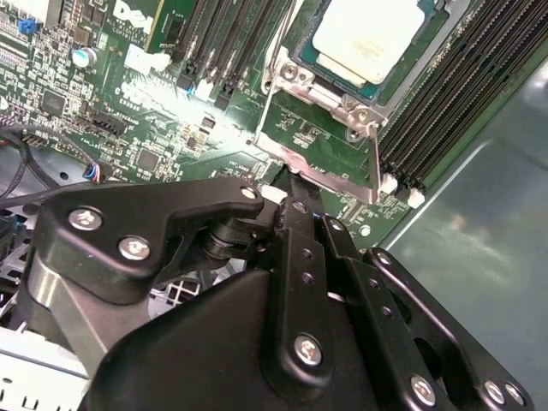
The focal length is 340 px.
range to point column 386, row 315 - 0.085 m.
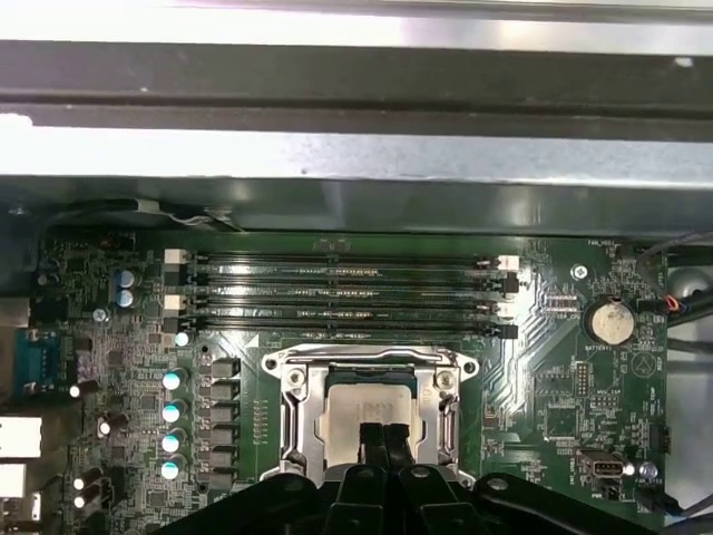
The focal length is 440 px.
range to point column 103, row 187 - 0.141 m.
